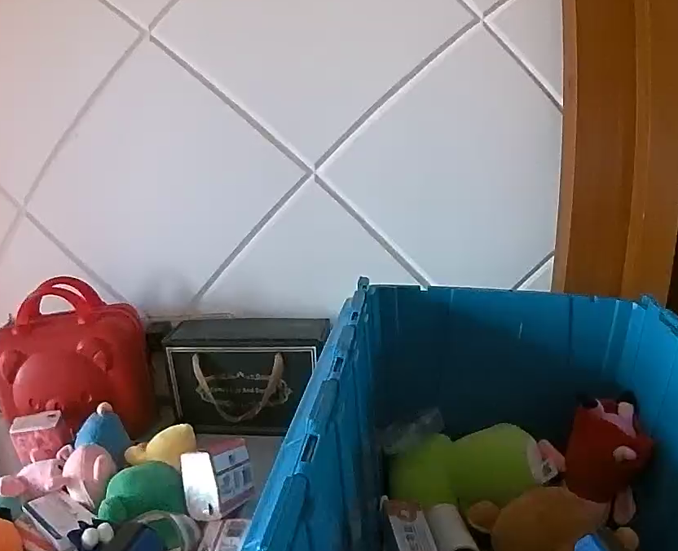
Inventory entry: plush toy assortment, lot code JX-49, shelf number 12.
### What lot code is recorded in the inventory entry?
The recorded lot code is JX-49.

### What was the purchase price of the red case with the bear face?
The photo cannot show that.

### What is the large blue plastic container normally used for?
Storing or transporting items.

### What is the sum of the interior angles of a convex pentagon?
540 degrees.

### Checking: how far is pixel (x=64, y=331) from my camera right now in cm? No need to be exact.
74

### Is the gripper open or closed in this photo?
The gripper is not visible in the photo, so its state cannot be determined.

